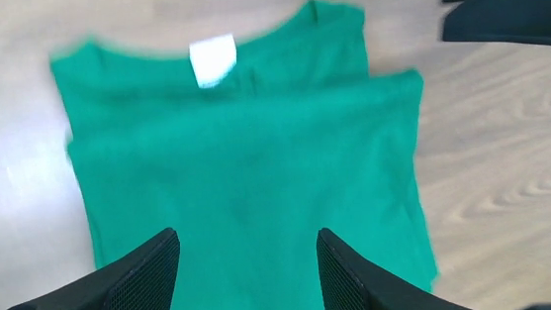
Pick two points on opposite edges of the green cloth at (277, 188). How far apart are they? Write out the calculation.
True size ~ 23.3 cm
Opposite edges: (90, 225), (412, 162)
Size in the image = sqrt((412 - 90)**2 + (225 - 162)**2) = 328 px
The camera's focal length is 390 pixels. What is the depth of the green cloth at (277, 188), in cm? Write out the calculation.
Depth = focal length * true size / size in the image = 390 * 23.3 / 328 = 27.7 cm
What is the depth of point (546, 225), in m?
0.36
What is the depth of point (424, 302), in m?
0.08
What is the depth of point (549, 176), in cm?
36.0
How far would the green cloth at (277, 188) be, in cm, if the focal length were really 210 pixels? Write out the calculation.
Depth = focal length * true size / size in the image = 210 * 23.3 / 328 = 14.9 cm
